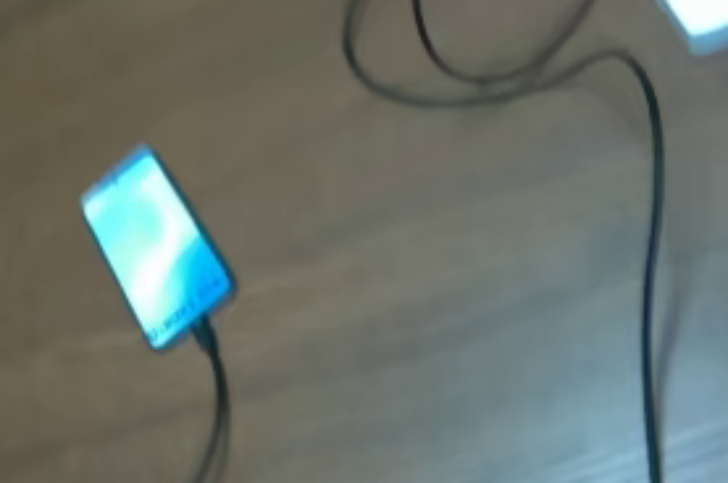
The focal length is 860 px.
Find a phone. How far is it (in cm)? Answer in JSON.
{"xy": [164, 258], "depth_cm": 61.9}
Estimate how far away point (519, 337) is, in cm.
48.5
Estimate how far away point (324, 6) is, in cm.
66.5
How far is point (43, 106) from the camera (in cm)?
77.2
